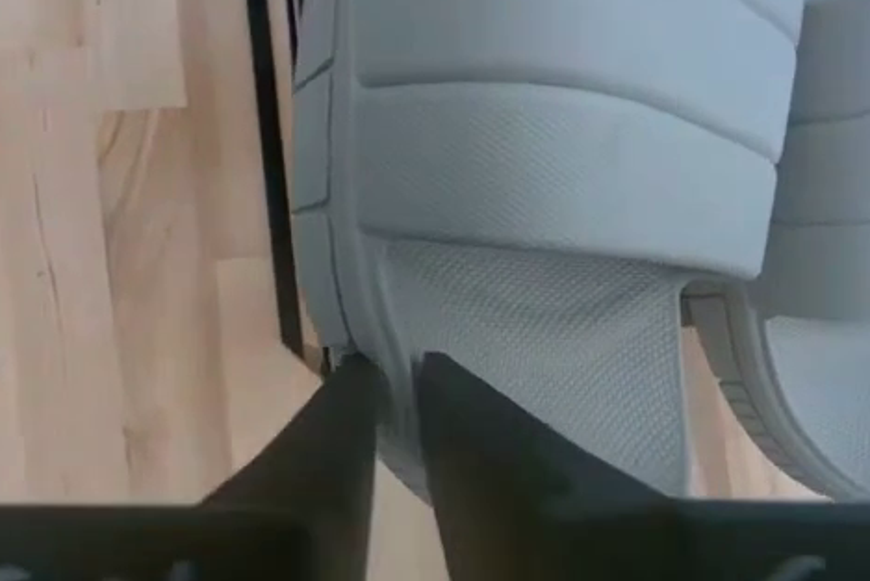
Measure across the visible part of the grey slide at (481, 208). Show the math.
Physical span ≈ 9.8 cm
Endpoints: (295, 205), (770, 213)
Apparent span = √((770 − 295)² + (213 − 205)²) = 475 px
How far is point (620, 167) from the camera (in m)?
0.105
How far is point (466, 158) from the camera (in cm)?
9.9
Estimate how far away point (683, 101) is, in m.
0.109
